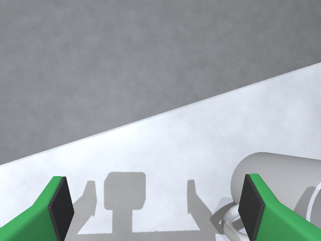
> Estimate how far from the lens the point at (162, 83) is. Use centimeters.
Around 116.3 cm.
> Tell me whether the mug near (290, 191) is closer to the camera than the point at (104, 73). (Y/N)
Y.
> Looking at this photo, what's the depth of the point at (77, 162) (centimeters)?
It's 23.5 cm away.
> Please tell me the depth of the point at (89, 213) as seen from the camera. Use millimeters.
Its depth is about 235 mm.
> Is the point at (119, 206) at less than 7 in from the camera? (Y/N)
N.
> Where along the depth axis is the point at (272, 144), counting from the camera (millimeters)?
That's 274 mm.
